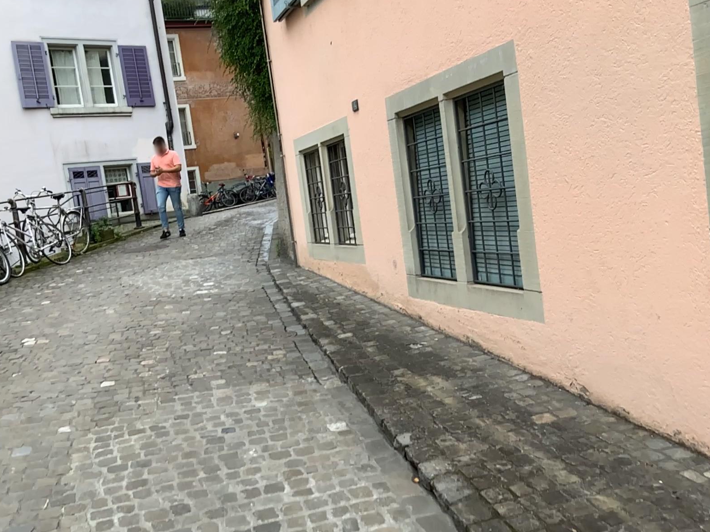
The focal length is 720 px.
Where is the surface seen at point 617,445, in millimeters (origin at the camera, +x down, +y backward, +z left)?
(735, -3016, -1075)

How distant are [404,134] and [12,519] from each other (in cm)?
332

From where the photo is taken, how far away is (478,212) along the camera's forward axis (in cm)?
418

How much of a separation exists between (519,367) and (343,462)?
1248 mm

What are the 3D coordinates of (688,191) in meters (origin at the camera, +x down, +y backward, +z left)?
(-0.27, -2.66, -1.21)

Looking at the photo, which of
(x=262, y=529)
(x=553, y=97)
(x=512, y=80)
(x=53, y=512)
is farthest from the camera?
(x=512, y=80)

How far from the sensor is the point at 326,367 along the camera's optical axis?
4.60 metres

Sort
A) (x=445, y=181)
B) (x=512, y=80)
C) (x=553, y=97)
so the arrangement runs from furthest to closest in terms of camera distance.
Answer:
(x=445, y=181) → (x=512, y=80) → (x=553, y=97)

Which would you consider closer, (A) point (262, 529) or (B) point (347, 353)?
(A) point (262, 529)

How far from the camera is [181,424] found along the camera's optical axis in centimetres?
381

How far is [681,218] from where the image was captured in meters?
2.71

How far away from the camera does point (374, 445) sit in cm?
341

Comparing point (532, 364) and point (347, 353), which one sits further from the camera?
point (347, 353)

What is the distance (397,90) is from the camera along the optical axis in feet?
15.6

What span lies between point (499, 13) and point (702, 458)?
2.20 metres

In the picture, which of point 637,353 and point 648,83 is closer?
point 648,83

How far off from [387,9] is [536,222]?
2.01m

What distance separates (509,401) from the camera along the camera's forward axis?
3.56 meters

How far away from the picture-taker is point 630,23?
278 cm

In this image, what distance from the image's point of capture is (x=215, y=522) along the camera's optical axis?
9.15 ft

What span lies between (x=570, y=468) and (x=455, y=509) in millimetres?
512

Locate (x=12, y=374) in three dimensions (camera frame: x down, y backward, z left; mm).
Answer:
(749, -4903, 2364)

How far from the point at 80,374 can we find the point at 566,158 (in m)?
3.44
